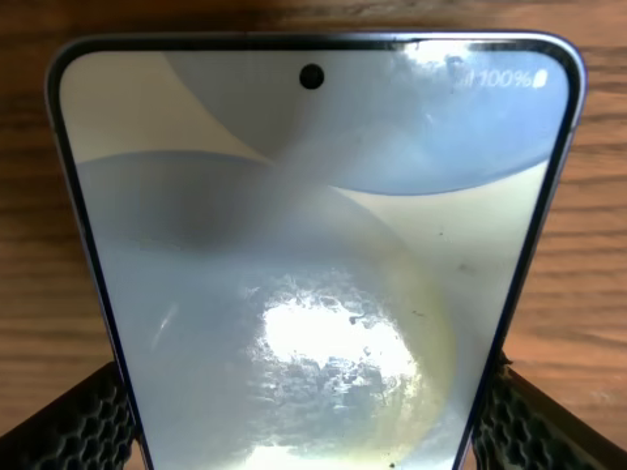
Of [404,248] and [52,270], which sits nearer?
[404,248]

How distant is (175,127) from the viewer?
0.06 m

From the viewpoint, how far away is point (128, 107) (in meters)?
0.06

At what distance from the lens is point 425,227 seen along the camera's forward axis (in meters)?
0.07

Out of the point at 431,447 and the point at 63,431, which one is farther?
the point at 431,447

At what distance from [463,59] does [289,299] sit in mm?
45

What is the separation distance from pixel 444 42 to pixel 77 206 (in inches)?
2.30

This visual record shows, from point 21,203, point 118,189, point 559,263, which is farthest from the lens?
point 559,263

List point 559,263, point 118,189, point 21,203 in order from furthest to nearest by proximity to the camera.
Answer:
point 559,263 → point 21,203 → point 118,189

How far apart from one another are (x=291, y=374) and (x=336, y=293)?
0.02m

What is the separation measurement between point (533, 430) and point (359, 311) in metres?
0.03

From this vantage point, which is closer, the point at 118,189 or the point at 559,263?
the point at 118,189

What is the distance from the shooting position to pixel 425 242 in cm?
6.9

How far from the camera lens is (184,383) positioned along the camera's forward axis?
0.08 meters

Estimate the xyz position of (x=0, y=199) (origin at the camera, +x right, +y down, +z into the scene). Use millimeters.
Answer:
(-65, -7, 83)

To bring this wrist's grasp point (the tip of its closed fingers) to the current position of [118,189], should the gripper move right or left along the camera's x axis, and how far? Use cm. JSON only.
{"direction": "left", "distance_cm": 2.3}

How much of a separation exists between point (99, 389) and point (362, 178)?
0.06 m

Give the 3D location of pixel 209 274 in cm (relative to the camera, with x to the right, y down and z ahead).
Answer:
(-1.7, 0.7, 7.0)

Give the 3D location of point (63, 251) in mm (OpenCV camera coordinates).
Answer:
(-57, 4, 92)

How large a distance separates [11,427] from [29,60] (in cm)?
11.5

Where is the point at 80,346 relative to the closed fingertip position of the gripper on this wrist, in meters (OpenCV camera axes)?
(-0.055, -0.004, 0.014)

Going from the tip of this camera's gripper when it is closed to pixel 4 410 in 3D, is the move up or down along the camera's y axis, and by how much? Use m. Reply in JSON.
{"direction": "down", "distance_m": 0.019}

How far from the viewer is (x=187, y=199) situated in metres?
0.06

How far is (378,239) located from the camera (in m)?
0.07

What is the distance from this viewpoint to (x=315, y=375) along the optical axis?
82mm

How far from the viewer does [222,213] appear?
0.214 feet

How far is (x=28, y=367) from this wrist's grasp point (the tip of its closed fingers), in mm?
74
